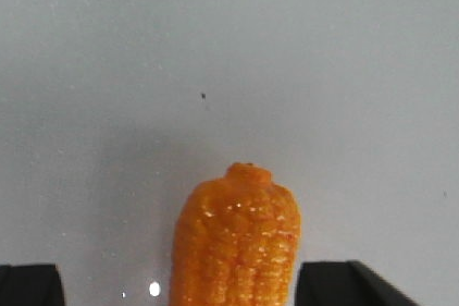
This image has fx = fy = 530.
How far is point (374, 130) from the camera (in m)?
0.23
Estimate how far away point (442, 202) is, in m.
0.23
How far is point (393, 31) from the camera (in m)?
0.23
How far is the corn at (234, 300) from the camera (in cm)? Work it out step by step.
True span ≈ 4.1 cm
Edges: (169, 295), (283, 305)
Span in the image = √((283 - 169)² + (305 - 295)²) = 114 px
Depth = focal length · true span / span in the image = 530 · 4.1 / 114 = 19.1 cm
